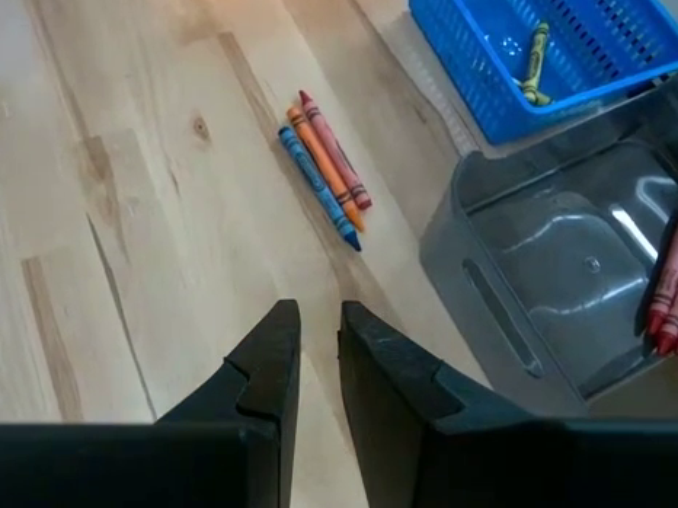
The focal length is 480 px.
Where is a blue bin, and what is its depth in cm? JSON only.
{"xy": [620, 44], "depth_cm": 29.4}
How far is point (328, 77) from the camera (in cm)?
31.9
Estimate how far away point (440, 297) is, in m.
0.268
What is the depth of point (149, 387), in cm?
25.0
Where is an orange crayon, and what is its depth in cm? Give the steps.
Location: (306, 133)
Opposite edges: (291, 107), (363, 228)
Size in the image = √((363 - 291)² + (228 - 107)²) = 141 px
True size ≈ 9.1 cm
Distance from the camera = focal length · true size / size in the image = 480 · 9.1 / 141 = 31.0 cm
